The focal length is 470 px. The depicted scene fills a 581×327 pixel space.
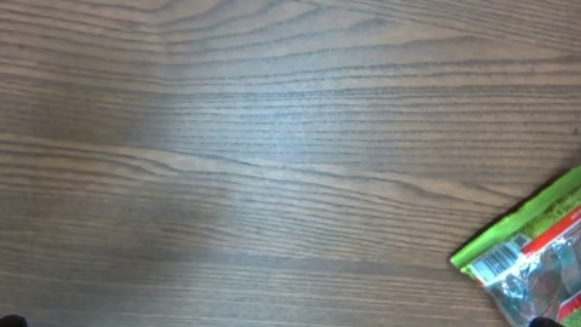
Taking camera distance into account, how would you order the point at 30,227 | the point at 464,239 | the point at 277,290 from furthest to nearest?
the point at 464,239 → the point at 277,290 → the point at 30,227

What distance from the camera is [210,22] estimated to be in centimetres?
33.8

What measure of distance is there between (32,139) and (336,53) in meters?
0.229

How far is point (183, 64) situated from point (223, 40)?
0.113 ft

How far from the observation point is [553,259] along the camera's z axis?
372 millimetres

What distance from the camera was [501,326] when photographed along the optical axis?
0.404 m

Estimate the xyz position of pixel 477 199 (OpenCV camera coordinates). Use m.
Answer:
(0.156, 0.030, 0.394)

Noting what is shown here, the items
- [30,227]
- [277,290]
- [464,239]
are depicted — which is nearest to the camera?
[30,227]

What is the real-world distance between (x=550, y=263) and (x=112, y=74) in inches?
14.30

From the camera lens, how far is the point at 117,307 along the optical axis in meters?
0.328

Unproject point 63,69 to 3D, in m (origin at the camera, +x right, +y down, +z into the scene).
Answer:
(-0.157, -0.065, 0.315)

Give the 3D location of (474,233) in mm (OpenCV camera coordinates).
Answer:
(154, 59, 394)

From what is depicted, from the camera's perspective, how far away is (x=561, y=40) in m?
0.409

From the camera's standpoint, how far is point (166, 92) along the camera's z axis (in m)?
0.332

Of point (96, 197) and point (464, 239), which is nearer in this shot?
point (96, 197)

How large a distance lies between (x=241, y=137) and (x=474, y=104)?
0.195 m

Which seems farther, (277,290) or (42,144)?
(277,290)

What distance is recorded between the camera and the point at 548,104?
408mm

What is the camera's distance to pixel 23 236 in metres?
0.311

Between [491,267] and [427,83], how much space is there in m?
0.155

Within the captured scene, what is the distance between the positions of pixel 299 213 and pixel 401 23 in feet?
0.558

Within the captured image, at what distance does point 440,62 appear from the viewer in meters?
0.382

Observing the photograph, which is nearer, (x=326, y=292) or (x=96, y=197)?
(x=96, y=197)
